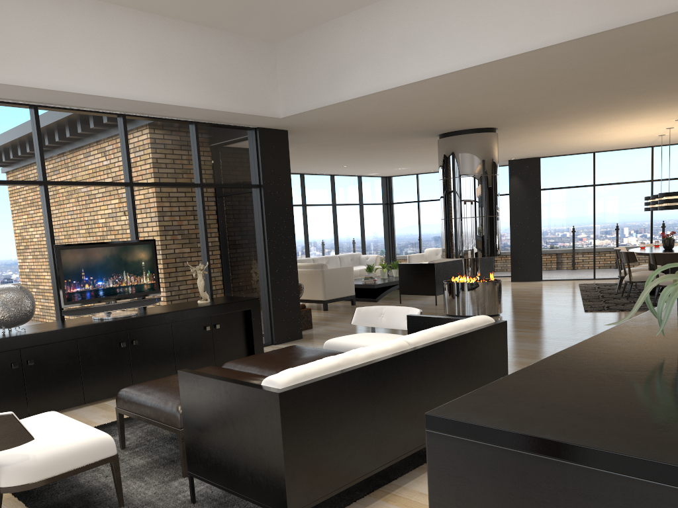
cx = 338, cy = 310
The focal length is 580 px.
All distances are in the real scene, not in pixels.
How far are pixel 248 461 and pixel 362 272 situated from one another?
35.6 feet

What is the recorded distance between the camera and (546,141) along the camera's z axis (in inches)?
406

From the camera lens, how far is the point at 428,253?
14.0 meters

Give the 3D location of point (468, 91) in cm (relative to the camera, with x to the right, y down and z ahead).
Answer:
(132, -222, 595)

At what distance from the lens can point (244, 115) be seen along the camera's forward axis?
644 centimetres

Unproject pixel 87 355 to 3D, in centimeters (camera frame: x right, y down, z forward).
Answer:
(-223, 40, 518)

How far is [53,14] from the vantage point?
4884 mm

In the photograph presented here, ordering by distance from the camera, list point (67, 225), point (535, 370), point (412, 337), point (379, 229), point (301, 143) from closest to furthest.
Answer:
point (535, 370), point (412, 337), point (67, 225), point (301, 143), point (379, 229)

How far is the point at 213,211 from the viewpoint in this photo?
6886mm

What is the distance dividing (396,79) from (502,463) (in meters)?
5.17

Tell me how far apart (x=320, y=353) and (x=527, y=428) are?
3.59 m

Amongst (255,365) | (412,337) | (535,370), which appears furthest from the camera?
(255,365)

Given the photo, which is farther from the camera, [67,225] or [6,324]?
[67,225]

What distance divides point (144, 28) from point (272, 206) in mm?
2539

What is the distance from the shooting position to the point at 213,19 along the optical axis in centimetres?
586

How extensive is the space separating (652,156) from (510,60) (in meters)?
8.79

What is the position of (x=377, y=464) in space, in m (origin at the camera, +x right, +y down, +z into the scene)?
(0.20, 0.79, 3.01)

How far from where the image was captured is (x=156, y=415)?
361 centimetres

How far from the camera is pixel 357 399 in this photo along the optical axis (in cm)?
287

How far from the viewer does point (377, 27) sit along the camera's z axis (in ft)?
18.4

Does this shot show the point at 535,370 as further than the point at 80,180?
No

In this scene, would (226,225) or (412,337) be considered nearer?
(412,337)

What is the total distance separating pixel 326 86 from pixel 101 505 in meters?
4.69
